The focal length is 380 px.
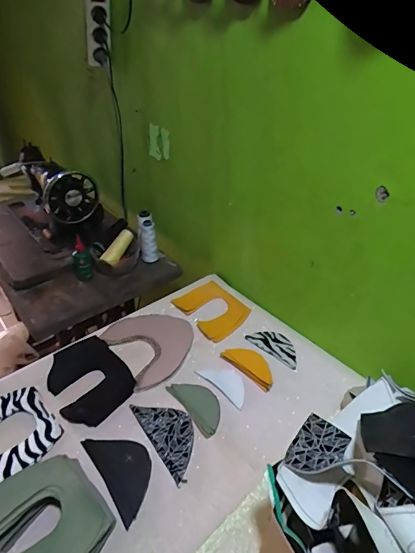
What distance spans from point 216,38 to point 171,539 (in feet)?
2.527

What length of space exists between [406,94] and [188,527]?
62.1 cm

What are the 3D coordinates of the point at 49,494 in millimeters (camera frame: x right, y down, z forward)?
(-210, 288, 513)

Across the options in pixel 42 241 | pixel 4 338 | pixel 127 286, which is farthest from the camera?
pixel 4 338

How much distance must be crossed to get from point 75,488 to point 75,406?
146 millimetres

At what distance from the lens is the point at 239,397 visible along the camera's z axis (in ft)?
2.188

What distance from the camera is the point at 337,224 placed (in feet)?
2.050

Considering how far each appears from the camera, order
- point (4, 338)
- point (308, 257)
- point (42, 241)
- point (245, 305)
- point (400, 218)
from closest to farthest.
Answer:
point (400, 218) → point (308, 257) → point (245, 305) → point (42, 241) → point (4, 338)

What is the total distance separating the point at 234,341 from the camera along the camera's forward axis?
77.2 cm

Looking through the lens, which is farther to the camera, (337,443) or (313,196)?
(313,196)

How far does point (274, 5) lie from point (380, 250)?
0.399 meters

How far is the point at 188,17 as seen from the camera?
66.1 cm

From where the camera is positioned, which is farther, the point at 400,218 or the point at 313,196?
the point at 313,196

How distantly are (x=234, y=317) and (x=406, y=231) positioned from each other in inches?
15.24

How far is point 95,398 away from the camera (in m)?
0.660

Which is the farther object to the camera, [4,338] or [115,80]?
[4,338]

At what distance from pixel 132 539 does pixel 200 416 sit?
0.191 metres

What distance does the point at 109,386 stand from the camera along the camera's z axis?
676mm

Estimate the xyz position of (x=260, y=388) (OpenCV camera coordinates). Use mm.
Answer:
(93, 197, 682)

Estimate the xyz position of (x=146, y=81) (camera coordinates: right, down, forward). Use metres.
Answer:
(-0.140, -0.445, 0.844)

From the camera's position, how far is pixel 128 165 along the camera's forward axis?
1.041 m

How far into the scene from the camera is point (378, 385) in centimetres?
49.2

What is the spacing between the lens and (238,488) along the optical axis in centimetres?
54.7
